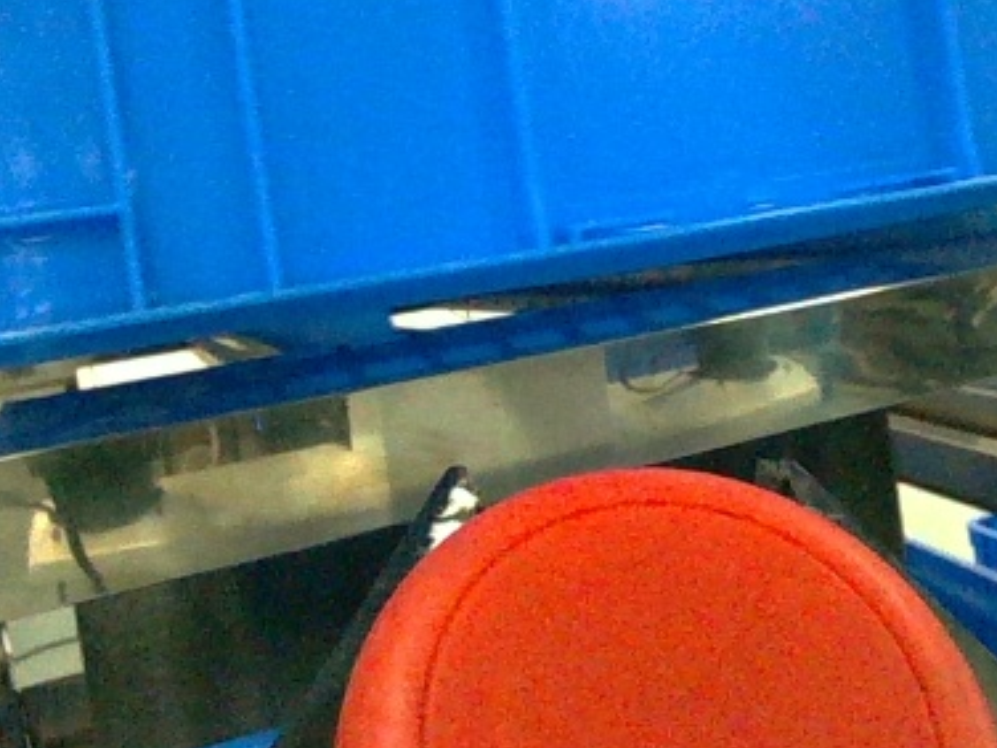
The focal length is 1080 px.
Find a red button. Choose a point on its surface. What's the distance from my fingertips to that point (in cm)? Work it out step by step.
Where the fingertips would meet: at (618, 500), depth ~ 10.0 cm
Red button: at (674, 690), depth ~ 6.5 cm
Forward = object depth - fingertip depth = 6.5 - 10.0 = -3.5 cm
Right of the fingertips ~ 0.0 cm
Down from the fingertips ~ 0.4 cm
Straight-line distance = sqrt(forward**2 + right**2 + down**2) = sqrt((-3.5)**2 + 0.0**2 + 0.4**2) = 3.5 cm
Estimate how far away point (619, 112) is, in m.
0.268
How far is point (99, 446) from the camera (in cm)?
24.0
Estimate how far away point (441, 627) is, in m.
0.063
